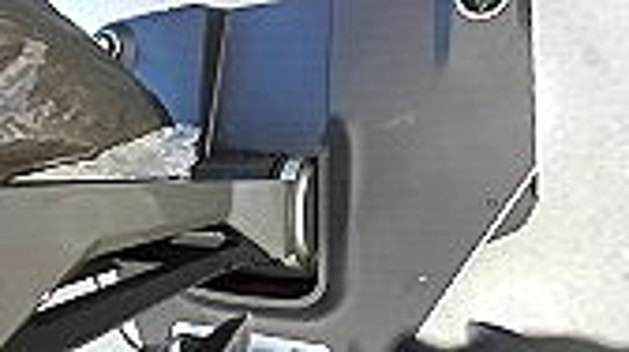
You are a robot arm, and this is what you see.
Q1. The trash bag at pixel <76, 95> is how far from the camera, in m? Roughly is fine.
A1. It's 0.24 m away.

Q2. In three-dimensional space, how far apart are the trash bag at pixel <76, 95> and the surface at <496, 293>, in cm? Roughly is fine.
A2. I'd say 68 cm.

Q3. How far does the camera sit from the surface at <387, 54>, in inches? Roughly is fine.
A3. I'd estimate 16 in.

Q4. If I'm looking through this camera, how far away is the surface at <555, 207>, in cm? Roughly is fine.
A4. I'd estimate 58 cm.

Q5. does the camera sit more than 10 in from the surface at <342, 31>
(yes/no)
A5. yes

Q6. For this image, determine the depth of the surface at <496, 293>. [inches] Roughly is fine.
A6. 24 in.

